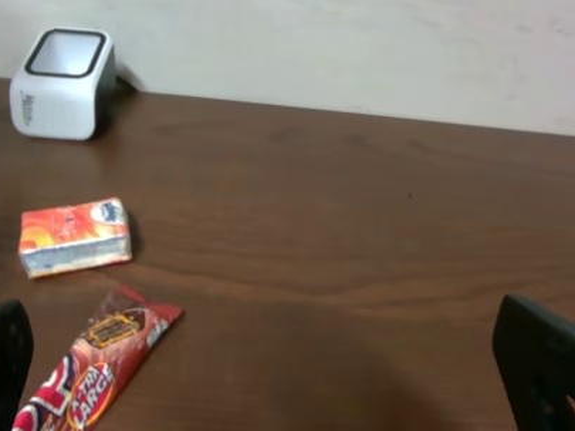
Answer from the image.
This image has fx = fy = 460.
Q: If the gripper moves left in the camera's view, relative to the red candy bar is it heading away from it or toward it?
A: Toward it
Q: Would the red candy bar mostly fit inside a crop of the image's left half?
A: Yes
